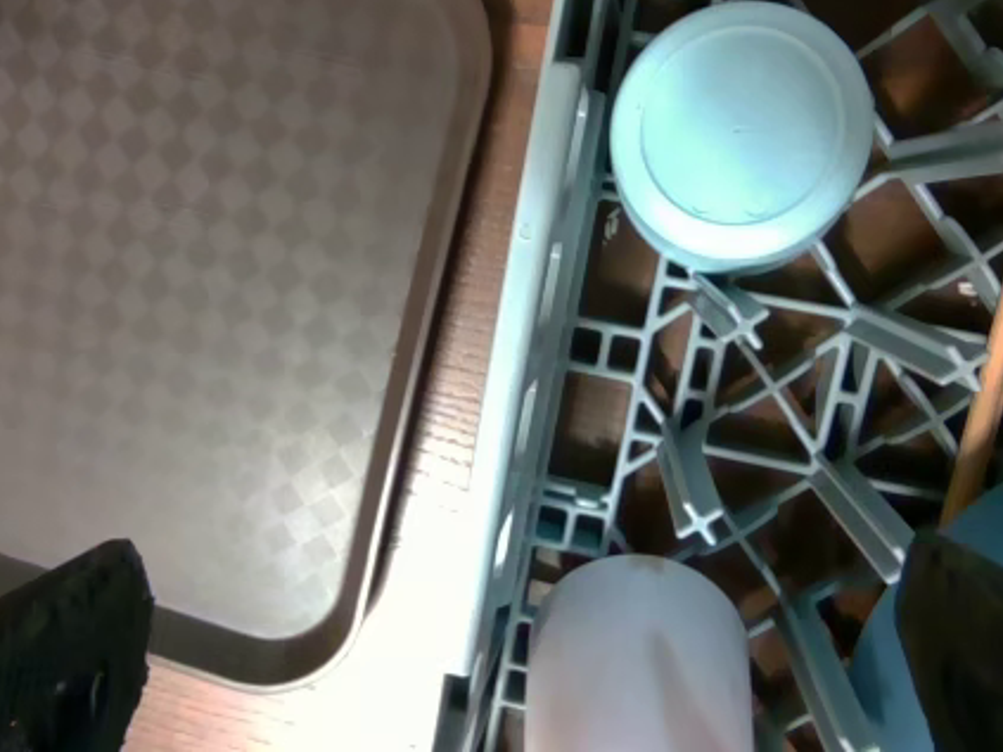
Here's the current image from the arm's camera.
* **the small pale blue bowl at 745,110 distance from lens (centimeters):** 16.8
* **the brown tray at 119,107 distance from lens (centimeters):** 29.8
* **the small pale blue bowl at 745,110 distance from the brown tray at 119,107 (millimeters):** 244
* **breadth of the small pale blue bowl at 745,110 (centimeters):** 5.8
